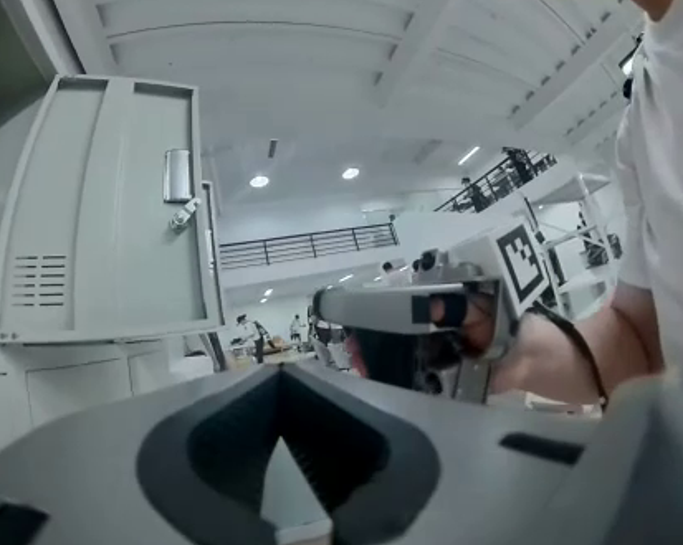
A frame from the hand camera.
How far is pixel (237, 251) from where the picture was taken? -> 5.94m.
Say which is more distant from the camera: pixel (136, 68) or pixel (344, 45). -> Pixel (344, 45).
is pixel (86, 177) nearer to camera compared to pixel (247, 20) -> Yes.
